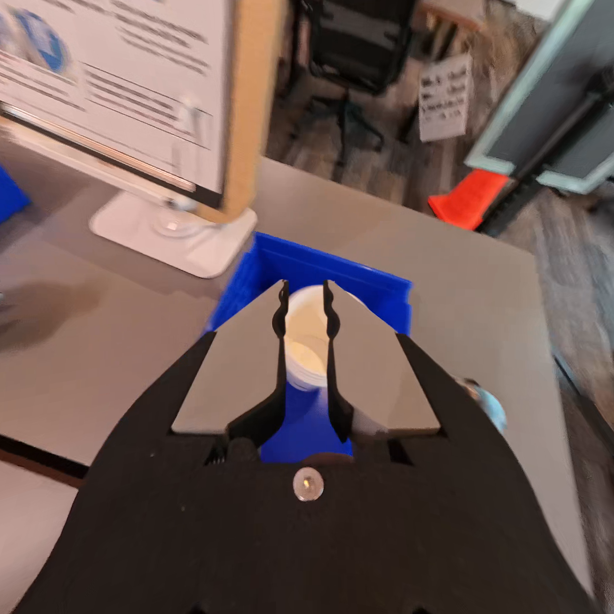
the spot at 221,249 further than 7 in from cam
Yes.
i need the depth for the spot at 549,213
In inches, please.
74.8 in.
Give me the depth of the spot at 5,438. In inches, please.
11.1 in.
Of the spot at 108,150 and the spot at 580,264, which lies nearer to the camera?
The spot at 108,150.
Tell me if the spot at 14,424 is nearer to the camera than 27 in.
Yes.
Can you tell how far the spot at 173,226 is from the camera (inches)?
16.7 in.
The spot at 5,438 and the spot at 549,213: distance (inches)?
109.9 in.
